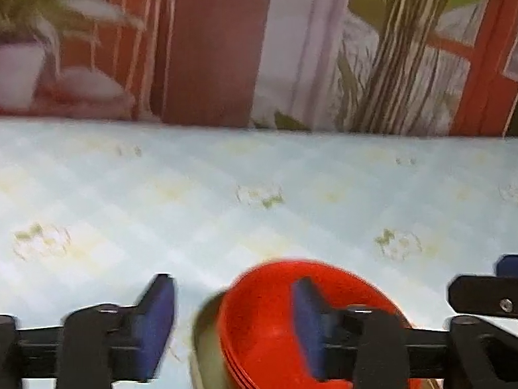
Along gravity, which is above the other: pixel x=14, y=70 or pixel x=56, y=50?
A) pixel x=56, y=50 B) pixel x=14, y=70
A) pixel x=56, y=50
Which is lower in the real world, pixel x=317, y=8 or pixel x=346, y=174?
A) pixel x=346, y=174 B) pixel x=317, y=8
A) pixel x=346, y=174
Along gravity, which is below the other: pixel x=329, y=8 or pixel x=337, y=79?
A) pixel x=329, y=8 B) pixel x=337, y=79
B) pixel x=337, y=79
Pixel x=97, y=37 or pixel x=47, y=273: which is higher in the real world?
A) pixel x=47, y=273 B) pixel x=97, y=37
B) pixel x=97, y=37
